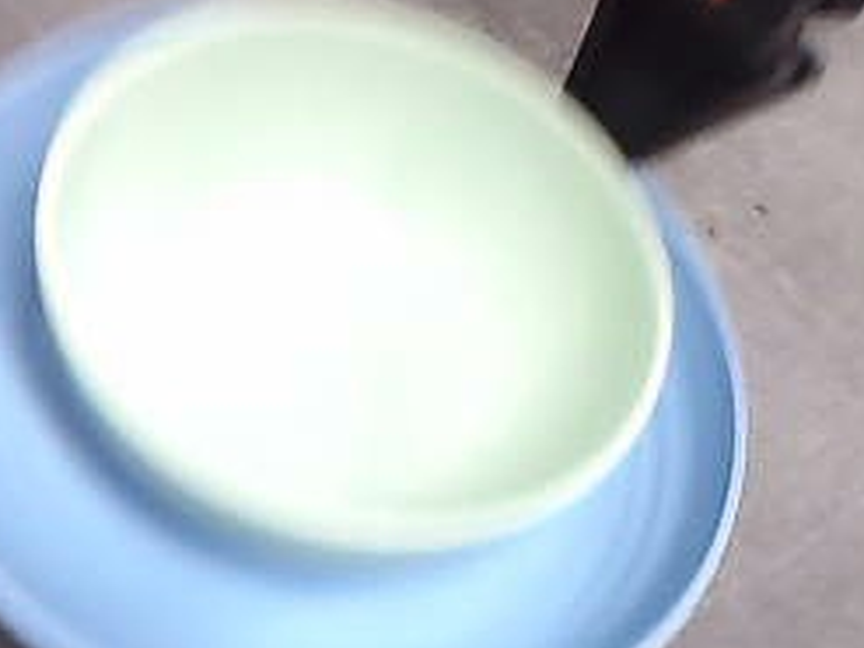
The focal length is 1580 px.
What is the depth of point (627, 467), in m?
0.424
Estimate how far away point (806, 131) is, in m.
0.581
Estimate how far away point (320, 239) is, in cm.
42.1
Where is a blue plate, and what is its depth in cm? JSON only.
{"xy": [243, 646], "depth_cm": 37.1}
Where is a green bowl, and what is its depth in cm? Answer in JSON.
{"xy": [358, 285], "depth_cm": 42.2}
